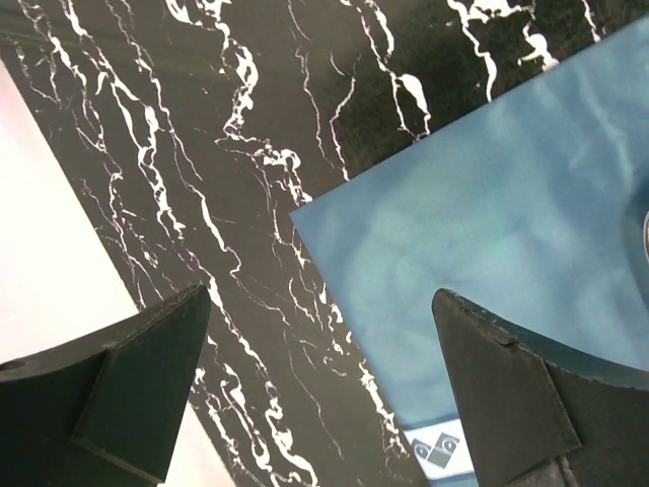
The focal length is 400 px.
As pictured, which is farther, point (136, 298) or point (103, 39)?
point (136, 298)

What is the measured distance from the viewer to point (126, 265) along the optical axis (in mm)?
404

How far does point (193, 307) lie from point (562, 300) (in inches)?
8.73

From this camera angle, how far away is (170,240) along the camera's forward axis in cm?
36.9

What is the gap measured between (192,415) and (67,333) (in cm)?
15.6

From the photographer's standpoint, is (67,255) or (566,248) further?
(67,255)

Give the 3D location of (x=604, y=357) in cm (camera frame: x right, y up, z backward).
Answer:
(17.3, -6.8, -24.2)

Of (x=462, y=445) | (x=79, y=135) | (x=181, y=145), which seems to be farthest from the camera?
(x=79, y=135)

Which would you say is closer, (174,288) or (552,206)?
(552,206)

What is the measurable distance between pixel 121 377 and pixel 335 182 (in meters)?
0.218

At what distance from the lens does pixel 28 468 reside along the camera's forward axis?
0.212 ft

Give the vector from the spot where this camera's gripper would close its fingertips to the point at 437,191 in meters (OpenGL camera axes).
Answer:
(0.074, 0.056, -0.108)

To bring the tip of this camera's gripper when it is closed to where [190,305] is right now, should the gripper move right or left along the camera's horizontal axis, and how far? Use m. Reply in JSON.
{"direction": "left", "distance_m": 0.043}

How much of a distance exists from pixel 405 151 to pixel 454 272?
87 mm

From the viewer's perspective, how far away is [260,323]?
35.1 centimetres

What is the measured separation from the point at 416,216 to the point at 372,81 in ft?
0.304

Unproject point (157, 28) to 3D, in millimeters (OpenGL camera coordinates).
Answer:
(-134, 173, -311)

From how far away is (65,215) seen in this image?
426 mm

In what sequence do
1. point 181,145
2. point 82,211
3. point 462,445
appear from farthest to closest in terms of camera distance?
point 82,211, point 181,145, point 462,445

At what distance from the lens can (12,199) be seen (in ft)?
1.338

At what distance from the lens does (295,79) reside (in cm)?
27.6

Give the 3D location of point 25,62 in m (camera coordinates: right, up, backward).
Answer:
(-0.294, 0.181, -0.383)

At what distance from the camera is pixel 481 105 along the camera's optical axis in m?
0.233

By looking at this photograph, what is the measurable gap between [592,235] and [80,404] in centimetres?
25.5

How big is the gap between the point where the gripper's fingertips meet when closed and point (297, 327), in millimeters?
194

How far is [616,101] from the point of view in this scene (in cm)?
20.6

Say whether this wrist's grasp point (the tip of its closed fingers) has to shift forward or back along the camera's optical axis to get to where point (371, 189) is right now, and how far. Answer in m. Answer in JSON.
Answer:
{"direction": "forward", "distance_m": 0.126}
